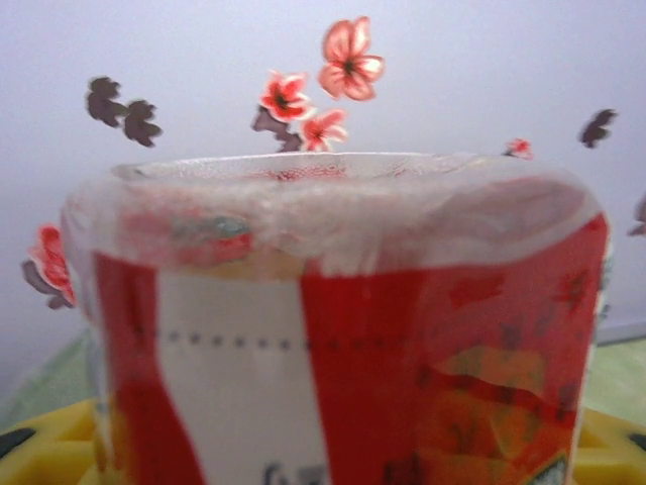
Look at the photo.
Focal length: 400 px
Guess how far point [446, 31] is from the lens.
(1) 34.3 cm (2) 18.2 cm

1

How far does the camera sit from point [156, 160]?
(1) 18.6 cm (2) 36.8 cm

2

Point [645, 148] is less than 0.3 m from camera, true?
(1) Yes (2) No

2

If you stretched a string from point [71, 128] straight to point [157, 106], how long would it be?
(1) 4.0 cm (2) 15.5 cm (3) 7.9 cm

3

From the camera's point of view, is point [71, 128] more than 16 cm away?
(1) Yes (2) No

1

